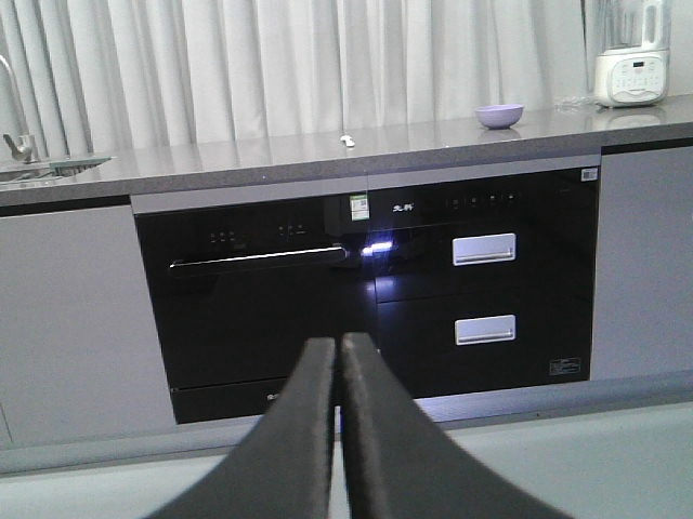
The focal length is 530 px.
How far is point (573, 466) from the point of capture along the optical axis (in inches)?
53.64

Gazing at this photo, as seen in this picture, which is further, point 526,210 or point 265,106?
point 265,106

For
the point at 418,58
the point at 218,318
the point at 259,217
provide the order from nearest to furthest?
the point at 259,217
the point at 218,318
the point at 418,58

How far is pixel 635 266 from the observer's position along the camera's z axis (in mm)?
1421

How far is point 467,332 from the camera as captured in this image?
146.4cm

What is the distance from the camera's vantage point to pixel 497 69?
6.181ft

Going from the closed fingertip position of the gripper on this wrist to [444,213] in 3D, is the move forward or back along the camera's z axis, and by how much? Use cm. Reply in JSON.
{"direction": "forward", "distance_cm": 123.5}

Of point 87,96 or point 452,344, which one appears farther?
point 87,96

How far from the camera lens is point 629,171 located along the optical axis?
133.7cm

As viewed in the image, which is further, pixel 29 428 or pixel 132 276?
pixel 29 428

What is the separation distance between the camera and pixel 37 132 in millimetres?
1865

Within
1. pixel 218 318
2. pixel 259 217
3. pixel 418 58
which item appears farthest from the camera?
pixel 418 58

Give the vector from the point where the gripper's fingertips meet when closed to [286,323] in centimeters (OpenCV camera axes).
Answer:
(-12.8, 20.1, 127.6)

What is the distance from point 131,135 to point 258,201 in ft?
2.82

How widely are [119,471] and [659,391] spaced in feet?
5.10

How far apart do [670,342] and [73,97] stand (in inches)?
79.88

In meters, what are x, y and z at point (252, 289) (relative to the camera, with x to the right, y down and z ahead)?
(-0.209, 0.136, 1.356)

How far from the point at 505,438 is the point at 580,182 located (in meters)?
0.73

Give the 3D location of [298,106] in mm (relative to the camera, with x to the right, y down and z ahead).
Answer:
(-129, -454, 1872)

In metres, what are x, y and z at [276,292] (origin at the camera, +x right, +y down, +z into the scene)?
(-0.149, 0.145, 1.362)

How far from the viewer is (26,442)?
58.77 inches

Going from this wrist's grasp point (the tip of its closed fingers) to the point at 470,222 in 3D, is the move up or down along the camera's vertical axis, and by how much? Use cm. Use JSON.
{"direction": "up", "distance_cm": 6.5}

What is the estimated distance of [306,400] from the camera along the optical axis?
0.09 meters

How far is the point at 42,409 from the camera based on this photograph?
1.46m

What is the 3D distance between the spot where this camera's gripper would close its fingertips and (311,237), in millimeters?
1211

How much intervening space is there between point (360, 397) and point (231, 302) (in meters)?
1.33

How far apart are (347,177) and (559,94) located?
105.5 centimetres
